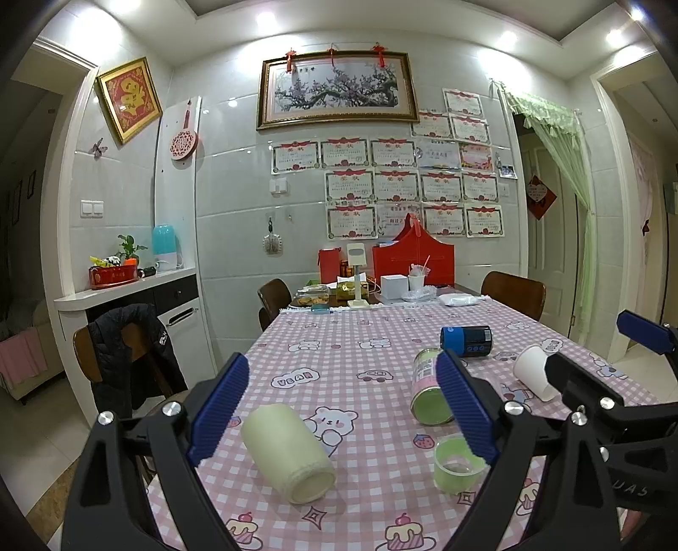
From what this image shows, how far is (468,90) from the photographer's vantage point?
4.069 feet

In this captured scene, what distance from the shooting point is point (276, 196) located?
139.9 cm

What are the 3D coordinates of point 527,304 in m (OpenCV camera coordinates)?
(0.728, 0.082, 0.829)

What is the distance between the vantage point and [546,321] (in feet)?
6.25

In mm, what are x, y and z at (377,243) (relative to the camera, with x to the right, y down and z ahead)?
(204, -222, 1435)

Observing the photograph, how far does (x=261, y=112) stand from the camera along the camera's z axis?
1285 mm

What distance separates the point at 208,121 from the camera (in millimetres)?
1306

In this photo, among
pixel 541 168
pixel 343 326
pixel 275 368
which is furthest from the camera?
pixel 541 168

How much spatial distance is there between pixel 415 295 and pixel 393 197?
66.7 centimetres

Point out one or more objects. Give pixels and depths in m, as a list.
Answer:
- cream cup (288, 454): 0.207 m

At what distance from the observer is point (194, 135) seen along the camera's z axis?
125.0 centimetres

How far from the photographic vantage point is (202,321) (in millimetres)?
1477

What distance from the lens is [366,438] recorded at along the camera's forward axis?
12.05 inches

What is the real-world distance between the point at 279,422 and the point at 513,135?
78.31 inches

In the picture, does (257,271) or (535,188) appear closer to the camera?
(257,271)

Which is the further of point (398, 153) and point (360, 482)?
point (398, 153)

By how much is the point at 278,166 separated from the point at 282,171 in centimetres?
3.7

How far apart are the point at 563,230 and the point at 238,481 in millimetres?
2612
